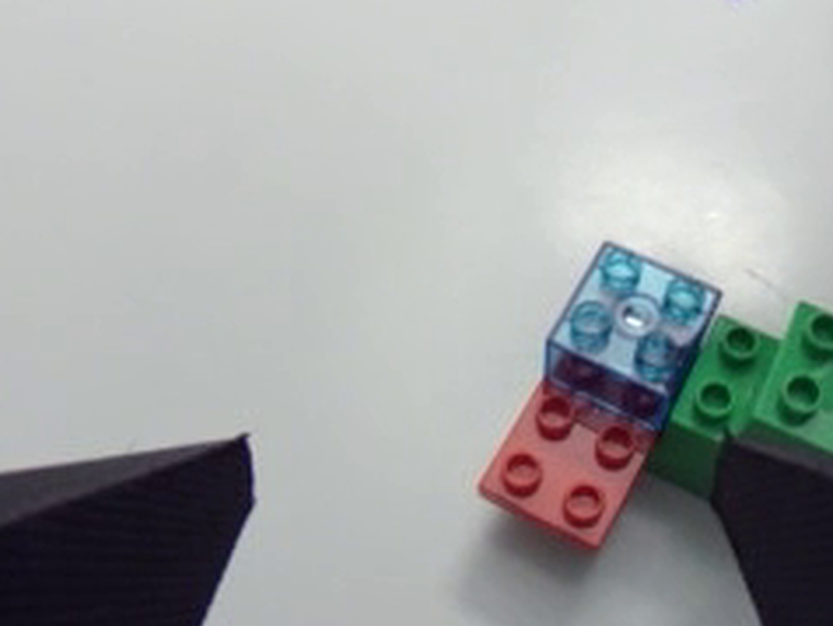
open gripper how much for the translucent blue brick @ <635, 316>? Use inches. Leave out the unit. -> 1.2
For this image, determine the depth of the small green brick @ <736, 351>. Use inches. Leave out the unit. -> 6.9
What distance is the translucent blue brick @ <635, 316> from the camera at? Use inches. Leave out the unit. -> 7.0
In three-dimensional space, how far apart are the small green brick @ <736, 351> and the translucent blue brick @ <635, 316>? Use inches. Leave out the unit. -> 1.0
